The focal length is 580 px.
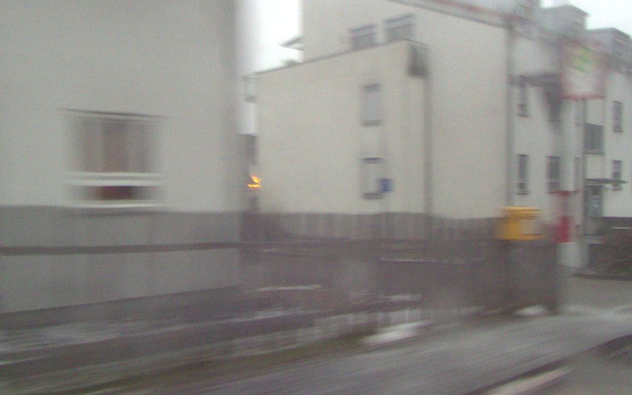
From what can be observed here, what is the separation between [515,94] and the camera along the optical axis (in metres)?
21.0

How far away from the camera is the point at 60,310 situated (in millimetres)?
6455

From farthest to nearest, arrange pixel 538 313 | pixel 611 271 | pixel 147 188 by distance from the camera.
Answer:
pixel 611 271 → pixel 538 313 → pixel 147 188

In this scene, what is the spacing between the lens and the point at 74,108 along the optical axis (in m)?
6.51

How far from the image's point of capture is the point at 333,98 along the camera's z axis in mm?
24259

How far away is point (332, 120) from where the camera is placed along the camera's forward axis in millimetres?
24328

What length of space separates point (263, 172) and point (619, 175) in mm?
17407

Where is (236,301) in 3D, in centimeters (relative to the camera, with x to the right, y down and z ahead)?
(-97, 122, 700)

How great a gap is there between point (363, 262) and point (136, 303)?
2.86 m

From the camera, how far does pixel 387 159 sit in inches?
884

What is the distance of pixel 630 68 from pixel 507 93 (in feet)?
43.0

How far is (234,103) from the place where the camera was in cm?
775

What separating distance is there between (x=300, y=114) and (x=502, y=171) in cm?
903

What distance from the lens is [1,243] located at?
3.67 meters

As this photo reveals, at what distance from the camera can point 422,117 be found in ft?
74.0

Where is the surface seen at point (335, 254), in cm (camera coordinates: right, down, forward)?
(19, 55, 582)

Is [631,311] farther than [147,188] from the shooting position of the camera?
Yes

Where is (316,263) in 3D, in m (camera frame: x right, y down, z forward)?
(-0.01, 0.61, 5.64)

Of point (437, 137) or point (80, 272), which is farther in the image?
point (437, 137)

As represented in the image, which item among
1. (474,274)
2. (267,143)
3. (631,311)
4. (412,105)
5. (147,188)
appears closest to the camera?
(147,188)

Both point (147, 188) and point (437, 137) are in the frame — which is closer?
point (147, 188)

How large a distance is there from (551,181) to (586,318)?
54.3ft

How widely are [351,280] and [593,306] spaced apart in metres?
5.80
